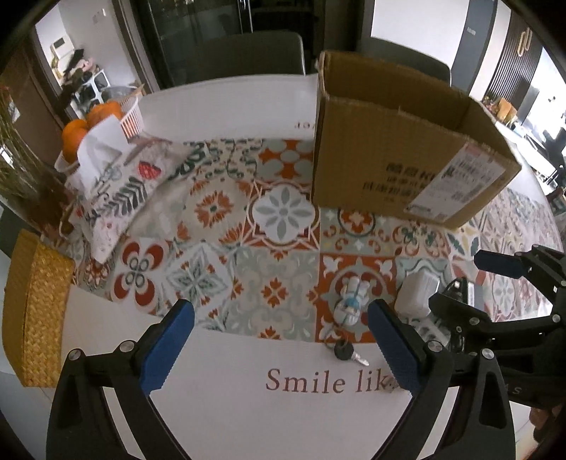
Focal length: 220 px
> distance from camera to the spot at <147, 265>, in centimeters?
Around 24.7 cm
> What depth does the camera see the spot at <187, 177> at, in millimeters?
Around 306 mm
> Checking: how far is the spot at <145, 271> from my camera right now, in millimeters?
Around 244 mm
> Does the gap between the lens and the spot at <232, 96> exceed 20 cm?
Yes
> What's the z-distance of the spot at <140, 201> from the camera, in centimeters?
Around 26.2 cm
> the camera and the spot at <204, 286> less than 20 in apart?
Yes
